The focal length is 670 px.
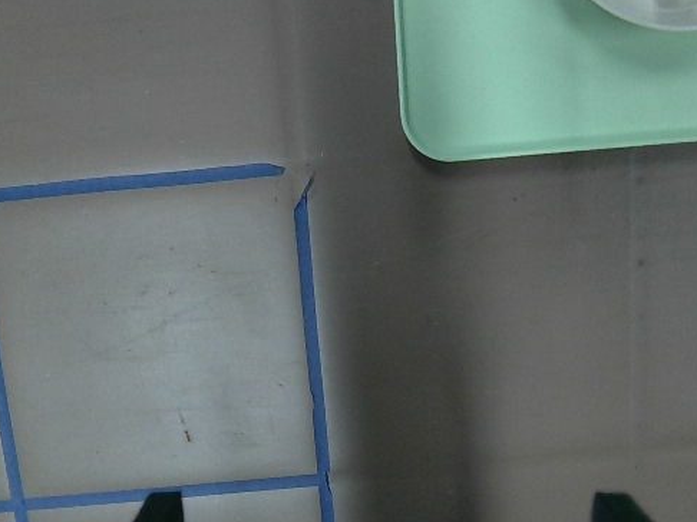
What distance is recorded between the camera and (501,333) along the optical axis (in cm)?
50.5

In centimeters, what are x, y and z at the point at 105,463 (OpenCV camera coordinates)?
(-18.9, 15.8, 50.8)

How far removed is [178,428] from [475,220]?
0.897ft

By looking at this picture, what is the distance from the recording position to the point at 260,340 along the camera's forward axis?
50.0 cm

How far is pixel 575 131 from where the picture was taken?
1.600 feet

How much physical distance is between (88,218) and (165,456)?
0.624 feet

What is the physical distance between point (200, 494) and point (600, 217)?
36.9 cm

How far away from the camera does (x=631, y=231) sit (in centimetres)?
49.9

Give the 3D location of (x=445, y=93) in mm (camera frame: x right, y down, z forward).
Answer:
(68, -118, 482)

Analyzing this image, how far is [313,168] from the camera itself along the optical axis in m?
0.487

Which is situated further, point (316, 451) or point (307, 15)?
point (316, 451)

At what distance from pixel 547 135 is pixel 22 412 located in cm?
44.2

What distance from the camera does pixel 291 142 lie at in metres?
0.484

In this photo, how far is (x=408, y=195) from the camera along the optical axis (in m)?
0.492

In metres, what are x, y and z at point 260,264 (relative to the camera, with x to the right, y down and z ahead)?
(-0.065, 0.003, 0.493)

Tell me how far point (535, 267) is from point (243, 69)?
0.255 metres

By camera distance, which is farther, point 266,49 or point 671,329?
point 671,329

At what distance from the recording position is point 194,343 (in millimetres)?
498

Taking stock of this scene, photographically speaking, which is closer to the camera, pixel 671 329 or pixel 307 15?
pixel 307 15

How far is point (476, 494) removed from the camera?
520mm

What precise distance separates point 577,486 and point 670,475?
2.87 inches
